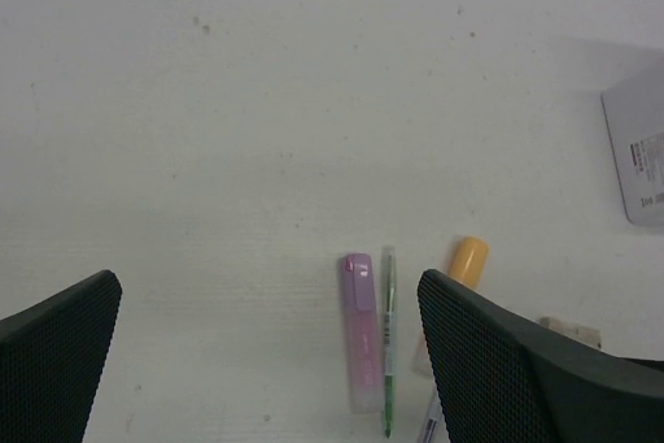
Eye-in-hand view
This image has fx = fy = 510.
To bring the orange highlighter seen at 472,250 horizontally closer to the lilac highlighter seen at 357,269, is moving it rightward in the image the wrong way?
=> yes
To reach the lilac highlighter seen at 357,269 starting at the orange highlighter seen at 472,250, which would be the wrong way to move in the image, left or right?
=> right
